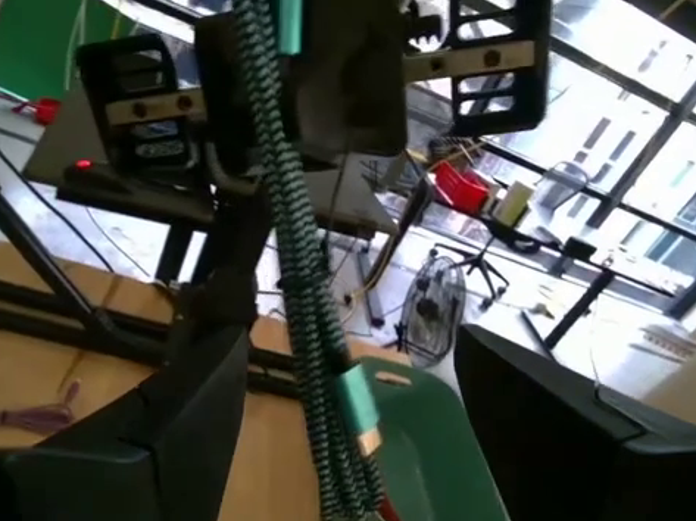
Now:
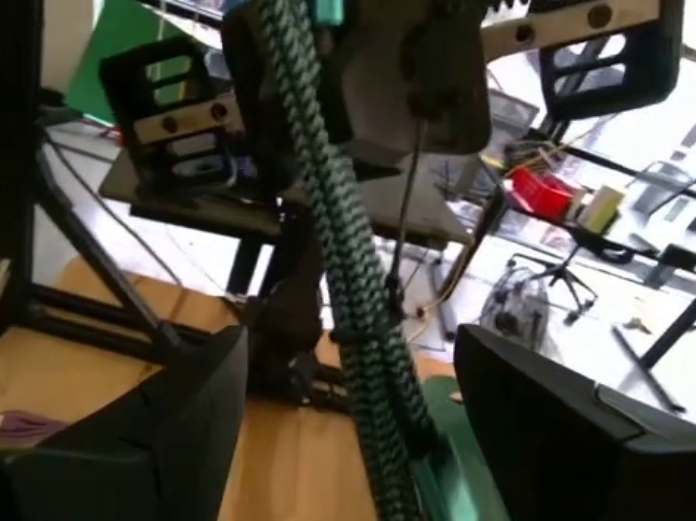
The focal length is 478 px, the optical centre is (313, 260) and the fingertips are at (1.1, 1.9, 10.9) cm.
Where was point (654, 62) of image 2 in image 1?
[532, 98]
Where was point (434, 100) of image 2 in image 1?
[368, 111]
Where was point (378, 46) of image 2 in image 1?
[325, 70]
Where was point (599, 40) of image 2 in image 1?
[496, 75]
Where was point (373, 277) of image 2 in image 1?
[318, 270]
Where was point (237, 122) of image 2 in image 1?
[201, 113]
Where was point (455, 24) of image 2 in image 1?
[384, 53]
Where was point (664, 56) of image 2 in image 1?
[539, 94]
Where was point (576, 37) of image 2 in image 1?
[475, 72]
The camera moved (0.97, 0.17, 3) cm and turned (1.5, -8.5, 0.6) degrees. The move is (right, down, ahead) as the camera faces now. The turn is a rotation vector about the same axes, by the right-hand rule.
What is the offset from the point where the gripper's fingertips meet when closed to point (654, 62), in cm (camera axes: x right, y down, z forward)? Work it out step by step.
Same point in image 1: (532, 98)
Lens distortion: small
Corrected for the turn = (532, 98) rotated by (-1.5, 8.5, -0.6) degrees = (620, 96)
Parallax in x = 620 - 654 = -34 px
Pixels from centre = 620 - 313 = 307 px
Depth = (focal length * move right - pixels from centre * move ahead) / parallax = (478 * 0.97 - 307 * 3) / (-34) = (463.66 - 921) / (-34) = -457.34 / (-34) = 13.5 cm
Right of the camera: about 9.8 cm
Down from the camera: about -5.6 cm
From the fingertips = (right, down, depth) - fingertips = (9.8, -5.6, 13.5) - (1.1, 1.9, 10.9) = (8.7, -7.5, 2.6) cm
Between the fingers? no
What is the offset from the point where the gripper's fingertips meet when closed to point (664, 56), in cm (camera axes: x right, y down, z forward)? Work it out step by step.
Same point in image 1: (539, 94)
Lens distortion: small
Corrected for the turn = (539, 94) rotated by (-1.5, 8.5, -0.6) degrees = (628, 91)
Parallax in x = 628 - 664 = -36 px
Pixels from centre = 628 - 313 = 315 px
Depth = (focal length * move right - pixels from centre * move ahead) / parallax = (478 * 0.97 - 315 * 3) / (-36) = (463.66 - 945) / (-36) = -481.34 / (-36) = 13.4 cm
Right of the camera: about 10.0 cm
Down from the camera: about -5.8 cm
From the fingertips = (right, down, depth) - fingertips = (10.0, -5.8, 13.4) - (1.1, 1.9, 10.9) = (8.9, -7.7, 2.5) cm
Between the fingers? no
